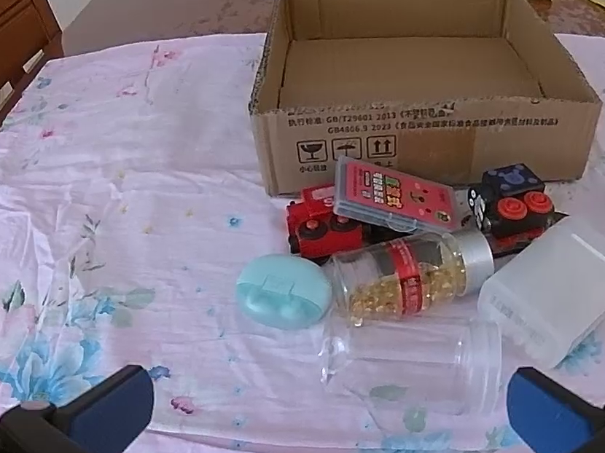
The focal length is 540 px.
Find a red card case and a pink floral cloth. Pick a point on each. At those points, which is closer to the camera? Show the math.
Red card case: pixel (396, 194), depth ≈ 36.1 cm
Pink floral cloth: pixel (83, 205), depth ≈ 41.0 cm
Depths: 36.1 < 41.0
Closer to the camera: red card case
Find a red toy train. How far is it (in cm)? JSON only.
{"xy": [327, 223], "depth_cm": 35.3}
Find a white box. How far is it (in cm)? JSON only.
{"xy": [557, 300], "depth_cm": 29.0}
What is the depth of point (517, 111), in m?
0.352
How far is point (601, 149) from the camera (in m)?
0.431
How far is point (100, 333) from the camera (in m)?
0.329
